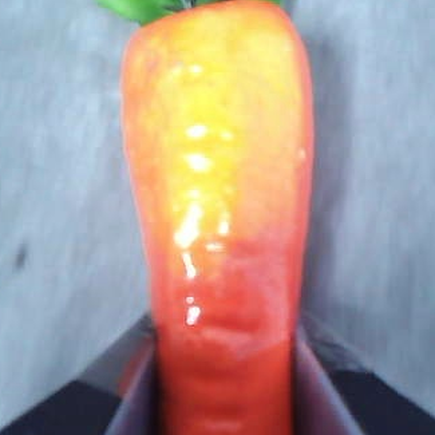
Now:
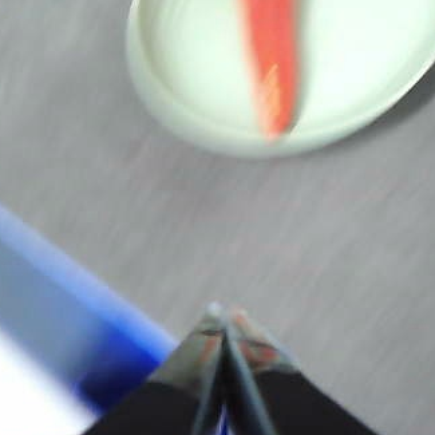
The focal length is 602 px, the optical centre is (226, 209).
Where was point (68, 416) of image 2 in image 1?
out of view
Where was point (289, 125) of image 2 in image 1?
out of view
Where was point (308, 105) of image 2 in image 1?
out of view
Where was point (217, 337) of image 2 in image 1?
on the gripper
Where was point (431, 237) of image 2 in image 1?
out of view
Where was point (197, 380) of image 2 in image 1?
on the gripper
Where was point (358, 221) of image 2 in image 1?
out of view
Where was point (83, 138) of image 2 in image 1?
out of view
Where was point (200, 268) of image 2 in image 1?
out of view
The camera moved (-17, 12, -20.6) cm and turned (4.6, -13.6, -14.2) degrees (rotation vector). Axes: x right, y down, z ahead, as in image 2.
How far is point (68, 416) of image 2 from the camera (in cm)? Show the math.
Same point in image 1: out of view, so can't triangulate
Estimated depth: about 32.9 cm
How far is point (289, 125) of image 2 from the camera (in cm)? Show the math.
Same point in image 1: out of view, so can't triangulate
Estimated depth: about 35.6 cm
